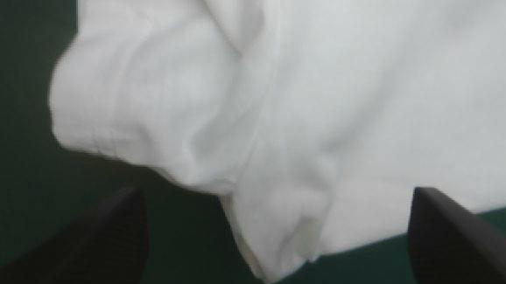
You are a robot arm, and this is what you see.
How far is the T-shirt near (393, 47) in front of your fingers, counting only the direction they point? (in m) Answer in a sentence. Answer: Ignoring sideways offset, the T-shirt near (393, 47) is ahead of the fingertips along the approach axis by 0.056 metres.
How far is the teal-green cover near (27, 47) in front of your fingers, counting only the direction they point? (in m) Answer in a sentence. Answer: Ignoring sideways offset, the teal-green cover near (27, 47) is ahead of the fingertips along the approach axis by 0.055 metres.
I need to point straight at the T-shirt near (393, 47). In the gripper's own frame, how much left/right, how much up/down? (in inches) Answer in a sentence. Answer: Aligning the claw with the T-shirt near (393, 47) in the tool frame takes 1.7 inches to the right and 1.4 inches up.
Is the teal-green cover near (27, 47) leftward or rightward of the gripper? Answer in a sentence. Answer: With the gripper as reference, the teal-green cover near (27, 47) sits to the left.
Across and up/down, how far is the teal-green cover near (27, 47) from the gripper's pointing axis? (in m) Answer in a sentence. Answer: To center the teal-green cover near (27, 47) on the tool axis, the gripper moves 0.091 metres to the left and 0.035 metres up.
